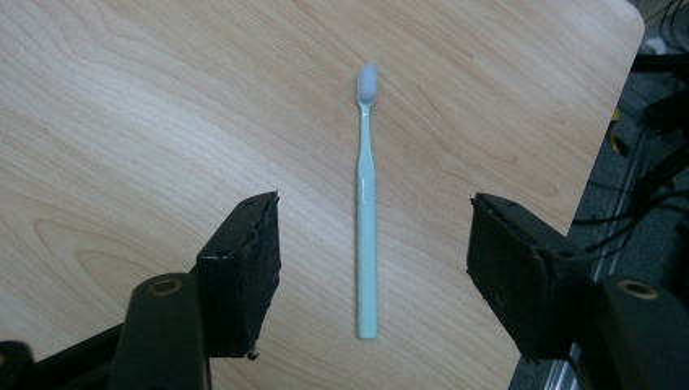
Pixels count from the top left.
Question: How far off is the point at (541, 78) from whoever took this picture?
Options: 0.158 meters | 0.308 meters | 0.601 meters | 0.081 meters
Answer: 0.308 meters

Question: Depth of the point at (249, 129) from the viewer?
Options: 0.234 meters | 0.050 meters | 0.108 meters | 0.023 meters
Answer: 0.234 meters

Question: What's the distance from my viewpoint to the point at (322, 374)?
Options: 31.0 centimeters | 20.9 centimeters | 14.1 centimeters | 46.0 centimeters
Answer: 20.9 centimeters

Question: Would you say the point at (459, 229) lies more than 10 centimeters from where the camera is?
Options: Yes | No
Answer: Yes

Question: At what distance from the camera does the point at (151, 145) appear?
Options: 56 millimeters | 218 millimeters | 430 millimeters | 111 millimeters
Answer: 218 millimeters

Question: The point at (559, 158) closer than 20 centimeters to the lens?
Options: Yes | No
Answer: No

